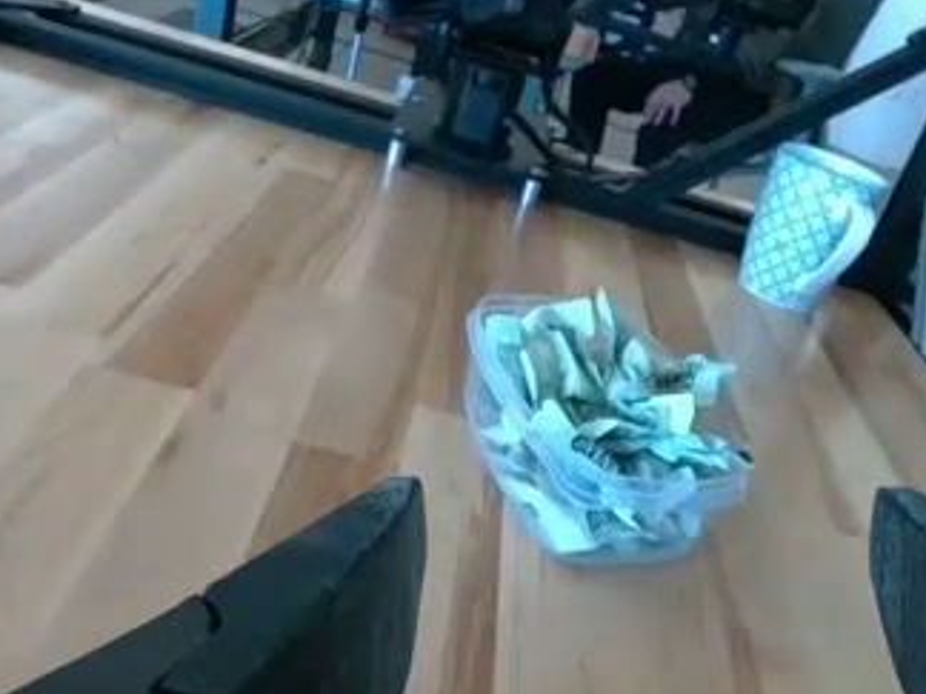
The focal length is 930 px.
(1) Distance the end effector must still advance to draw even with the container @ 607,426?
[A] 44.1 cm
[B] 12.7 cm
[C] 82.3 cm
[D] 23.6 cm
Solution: [D] 23.6 cm
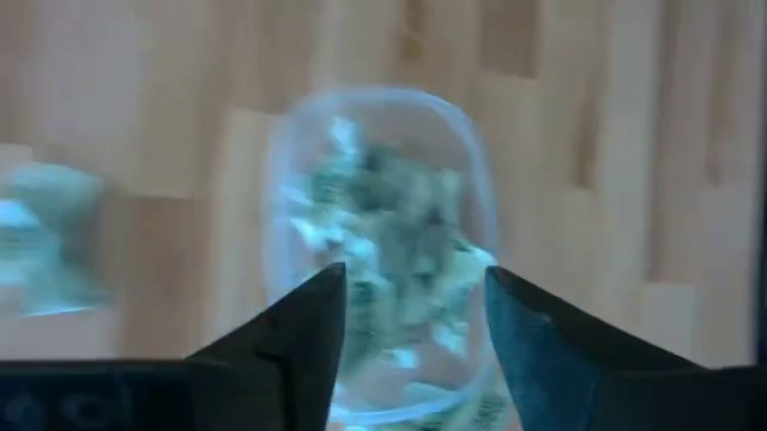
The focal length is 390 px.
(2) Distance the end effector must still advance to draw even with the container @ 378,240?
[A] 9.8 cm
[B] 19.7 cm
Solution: [A] 9.8 cm
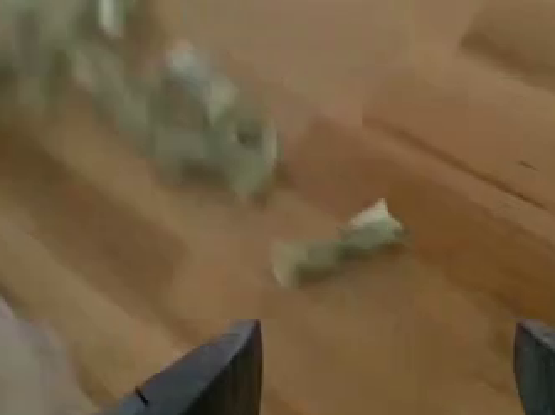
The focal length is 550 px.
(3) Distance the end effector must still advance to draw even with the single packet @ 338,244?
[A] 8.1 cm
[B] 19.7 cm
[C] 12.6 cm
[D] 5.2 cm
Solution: [C] 12.6 cm
